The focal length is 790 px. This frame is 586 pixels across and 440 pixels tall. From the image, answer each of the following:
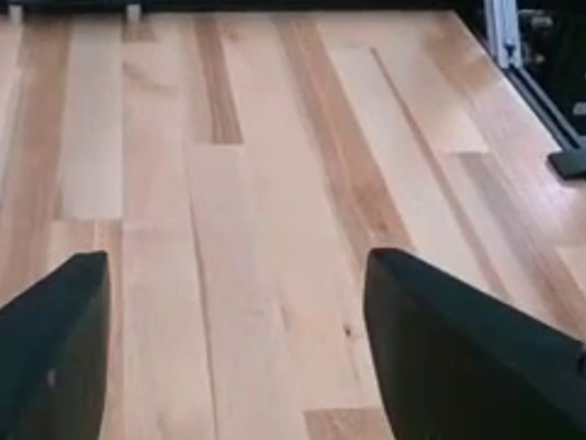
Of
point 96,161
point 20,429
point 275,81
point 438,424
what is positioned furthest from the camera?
point 275,81

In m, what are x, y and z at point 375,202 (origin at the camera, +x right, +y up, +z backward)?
(0.053, 0.012, -0.544)

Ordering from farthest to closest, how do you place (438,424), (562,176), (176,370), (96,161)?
(562,176), (96,161), (176,370), (438,424)

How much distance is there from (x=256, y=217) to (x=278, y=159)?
0.070 metres

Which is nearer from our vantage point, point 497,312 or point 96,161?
point 497,312

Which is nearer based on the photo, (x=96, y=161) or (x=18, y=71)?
(x=96, y=161)

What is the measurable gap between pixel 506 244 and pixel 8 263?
31.1cm

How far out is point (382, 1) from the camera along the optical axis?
78.6 cm

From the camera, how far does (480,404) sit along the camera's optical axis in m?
0.081

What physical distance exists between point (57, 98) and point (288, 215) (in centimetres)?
21.8

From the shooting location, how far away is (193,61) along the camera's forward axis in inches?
26.34

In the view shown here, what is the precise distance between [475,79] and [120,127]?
310 mm

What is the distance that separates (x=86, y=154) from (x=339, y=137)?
189 mm

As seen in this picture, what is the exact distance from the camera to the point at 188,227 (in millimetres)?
503

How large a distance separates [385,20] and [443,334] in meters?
0.718

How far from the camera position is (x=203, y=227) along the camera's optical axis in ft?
1.655

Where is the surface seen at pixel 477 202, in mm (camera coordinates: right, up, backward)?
(122, 13, -558)

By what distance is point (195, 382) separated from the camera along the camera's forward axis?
410 mm

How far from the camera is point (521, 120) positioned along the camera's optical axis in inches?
25.63

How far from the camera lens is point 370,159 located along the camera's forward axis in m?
0.585

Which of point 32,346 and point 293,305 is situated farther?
point 293,305

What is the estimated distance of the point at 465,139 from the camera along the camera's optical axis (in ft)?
2.034

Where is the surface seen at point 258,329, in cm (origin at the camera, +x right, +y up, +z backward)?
(-2.0, -6.0, -44.4)
